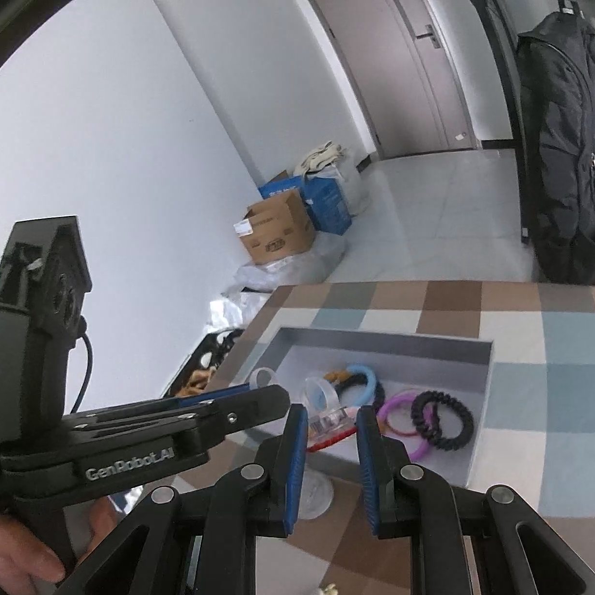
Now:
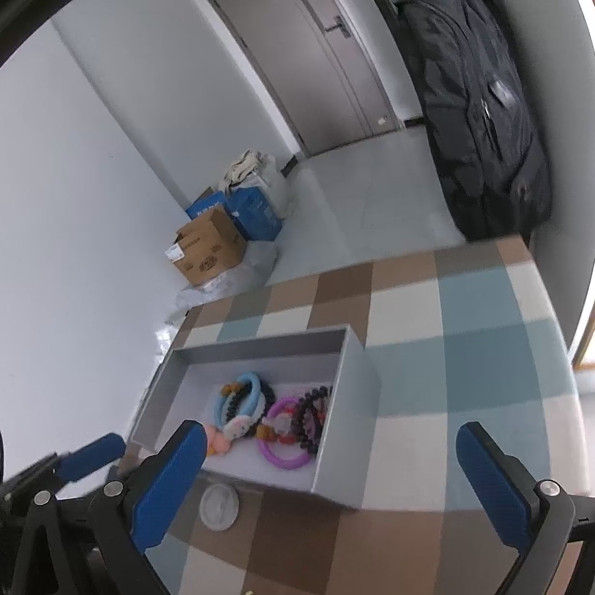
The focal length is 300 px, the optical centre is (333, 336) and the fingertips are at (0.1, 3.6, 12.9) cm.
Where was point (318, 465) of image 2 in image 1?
[474, 461]
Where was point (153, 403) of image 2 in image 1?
[253, 377]
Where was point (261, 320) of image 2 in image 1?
[365, 314]
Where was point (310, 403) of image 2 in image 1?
[425, 404]
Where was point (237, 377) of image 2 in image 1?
[345, 366]
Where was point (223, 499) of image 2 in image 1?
[315, 488]
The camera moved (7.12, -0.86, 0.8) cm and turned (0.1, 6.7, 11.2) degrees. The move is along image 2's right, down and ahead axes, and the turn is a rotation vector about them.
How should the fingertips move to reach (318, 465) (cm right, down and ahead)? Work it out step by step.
Same point in image 1: (474, 461)
Lens distortion: too large to triangulate
Estimated depth ≈ 12.7 cm
Right of the camera ≈ -0.7 cm
Down from the camera ≈ 5.8 cm
Offset = (right, down, depth) − fingertips = (-0.7, 5.8, 12.7) − (0.1, 3.6, 12.9) = (-0.8, 2.2, -0.2) cm
Is that point where the fingertips would close? no
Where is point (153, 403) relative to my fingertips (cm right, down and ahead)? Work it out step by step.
Same point in image 1: (253, 377)
Lens distortion: too large to triangulate
Estimated depth ≈ 22.5 cm
Right of the camera ≈ -15.8 cm
Down from the camera ≈ 5.8 cm
Offset = (right, down, depth) − fingertips = (-15.8, 5.8, 22.5) − (0.1, 3.6, 12.9) = (-15.9, 2.2, 9.6) cm
Is that point where the fingertips would close? no
